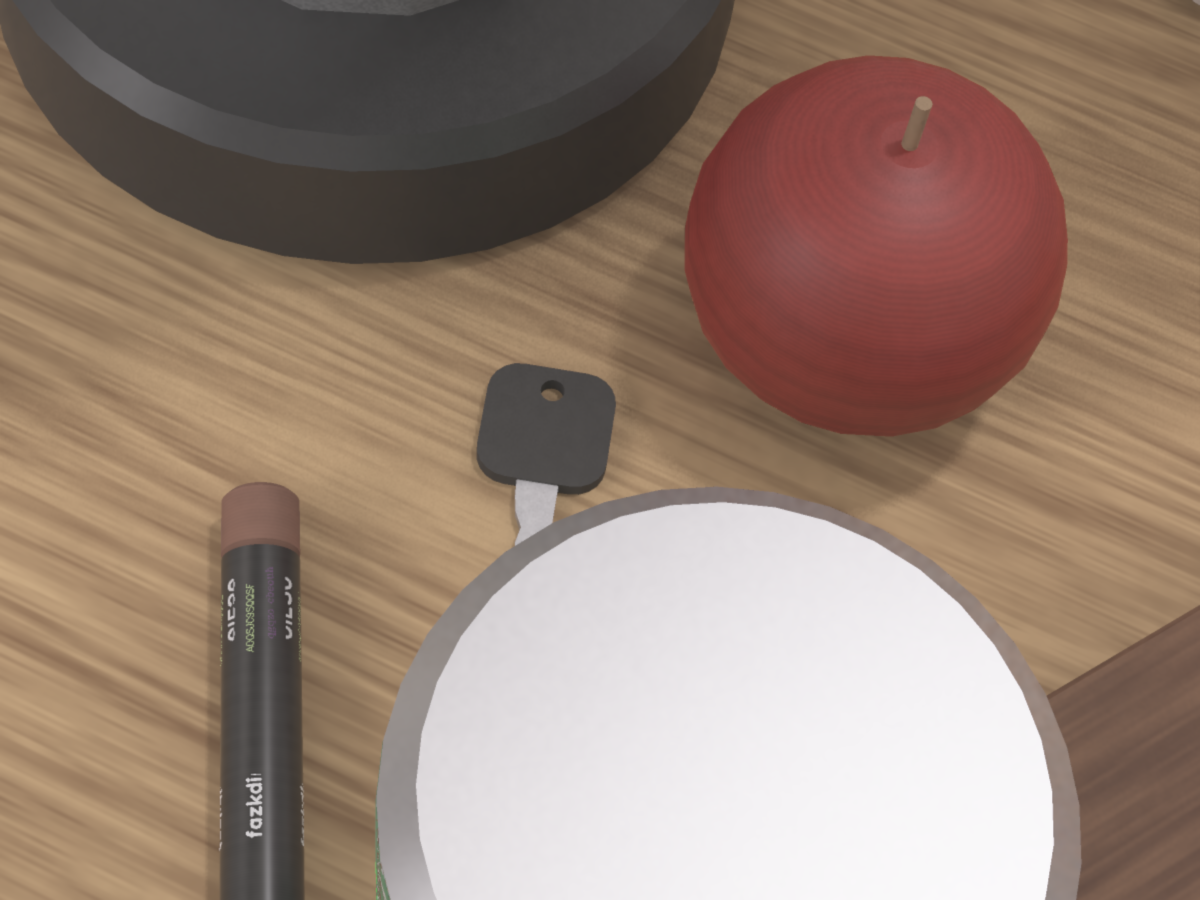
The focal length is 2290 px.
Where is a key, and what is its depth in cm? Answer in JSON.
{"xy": [544, 437], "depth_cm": 37.5}
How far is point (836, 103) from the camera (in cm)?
34.8
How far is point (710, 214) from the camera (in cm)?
35.4
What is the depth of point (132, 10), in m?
0.369
